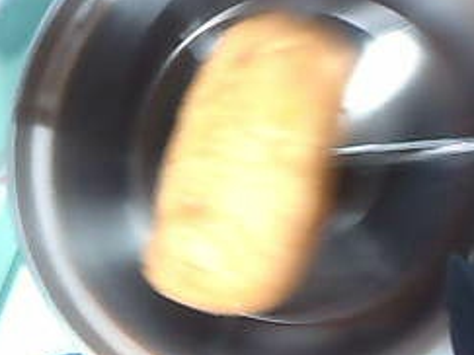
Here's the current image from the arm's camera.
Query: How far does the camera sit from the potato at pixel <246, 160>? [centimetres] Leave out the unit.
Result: 25.4
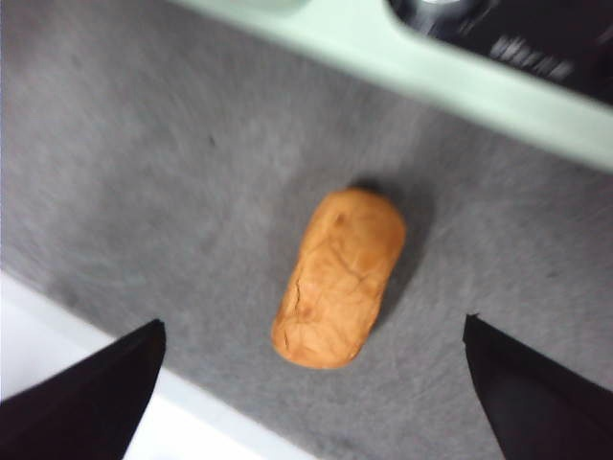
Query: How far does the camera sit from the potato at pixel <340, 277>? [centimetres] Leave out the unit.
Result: 19.6
